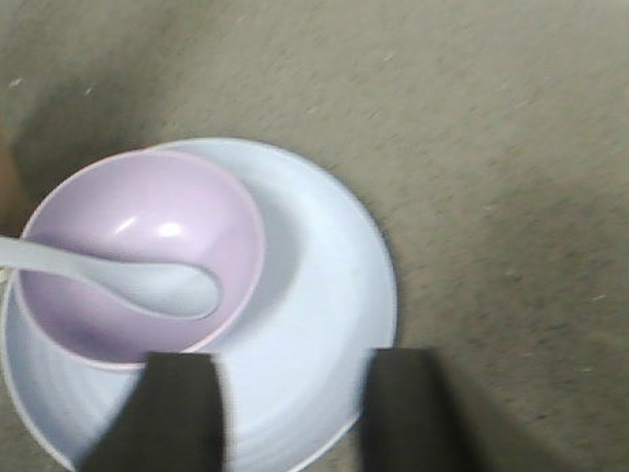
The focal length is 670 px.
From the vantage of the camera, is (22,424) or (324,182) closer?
(22,424)

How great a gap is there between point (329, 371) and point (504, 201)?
18.0 centimetres

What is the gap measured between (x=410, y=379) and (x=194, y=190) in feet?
1.070

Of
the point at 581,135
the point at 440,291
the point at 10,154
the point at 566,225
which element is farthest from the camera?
the point at 581,135

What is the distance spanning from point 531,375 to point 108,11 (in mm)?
424

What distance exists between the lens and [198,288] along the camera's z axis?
41.1 cm

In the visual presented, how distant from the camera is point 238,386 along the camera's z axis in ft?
1.277

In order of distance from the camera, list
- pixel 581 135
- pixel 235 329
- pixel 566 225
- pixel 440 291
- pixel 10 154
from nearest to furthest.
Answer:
pixel 10 154 < pixel 235 329 < pixel 440 291 < pixel 566 225 < pixel 581 135

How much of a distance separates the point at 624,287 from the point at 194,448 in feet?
1.375

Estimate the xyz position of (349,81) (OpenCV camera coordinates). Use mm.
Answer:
(28, -121, 526)

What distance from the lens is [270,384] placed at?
39.1cm

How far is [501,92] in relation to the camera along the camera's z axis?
0.529 meters

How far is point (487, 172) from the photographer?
0.488 metres

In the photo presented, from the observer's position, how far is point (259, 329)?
0.407 meters

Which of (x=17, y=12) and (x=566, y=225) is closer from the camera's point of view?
(x=566, y=225)

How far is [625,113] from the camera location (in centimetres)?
52.5

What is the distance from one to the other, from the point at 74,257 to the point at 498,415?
1.062ft

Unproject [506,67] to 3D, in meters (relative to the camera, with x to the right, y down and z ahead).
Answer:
(0.153, -0.134, 0.543)

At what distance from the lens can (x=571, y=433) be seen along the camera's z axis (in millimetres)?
396

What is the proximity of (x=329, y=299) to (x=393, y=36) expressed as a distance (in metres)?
0.251

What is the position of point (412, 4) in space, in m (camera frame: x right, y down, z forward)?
(0.084, -0.197, 0.577)

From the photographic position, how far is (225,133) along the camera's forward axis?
49.2cm

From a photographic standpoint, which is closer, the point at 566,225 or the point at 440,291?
the point at 440,291
